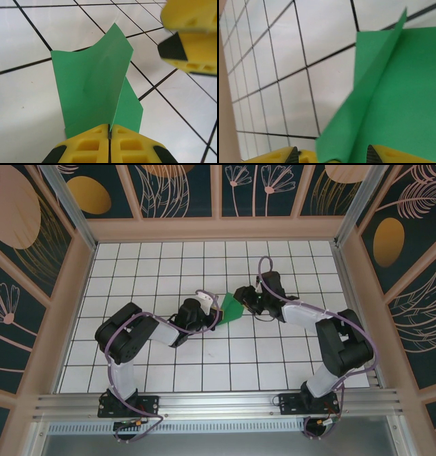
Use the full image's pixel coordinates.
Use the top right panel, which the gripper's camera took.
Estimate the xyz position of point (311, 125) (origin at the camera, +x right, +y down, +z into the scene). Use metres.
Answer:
(-0.023, 0.063, 0.260)

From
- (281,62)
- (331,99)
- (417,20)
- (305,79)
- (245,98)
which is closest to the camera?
(417,20)

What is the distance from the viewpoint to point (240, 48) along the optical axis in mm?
492

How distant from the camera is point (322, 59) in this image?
227 mm

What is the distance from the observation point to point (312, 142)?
26.2cm

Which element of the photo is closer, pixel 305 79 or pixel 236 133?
pixel 305 79

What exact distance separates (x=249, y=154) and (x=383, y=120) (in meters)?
0.498

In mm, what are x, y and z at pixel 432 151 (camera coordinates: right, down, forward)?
(80, 53, 134)

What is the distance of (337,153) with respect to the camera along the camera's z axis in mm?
163

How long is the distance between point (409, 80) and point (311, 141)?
173mm

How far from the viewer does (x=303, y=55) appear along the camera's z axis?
0.259 meters

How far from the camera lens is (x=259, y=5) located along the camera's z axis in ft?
1.194

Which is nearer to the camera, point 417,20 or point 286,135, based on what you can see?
point 417,20

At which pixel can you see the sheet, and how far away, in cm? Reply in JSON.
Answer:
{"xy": [402, 105], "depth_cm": 15.1}

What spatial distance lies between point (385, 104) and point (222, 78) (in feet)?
2.214

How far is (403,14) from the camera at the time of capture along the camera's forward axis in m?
0.143

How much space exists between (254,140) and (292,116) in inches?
9.71

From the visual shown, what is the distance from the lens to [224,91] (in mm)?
665
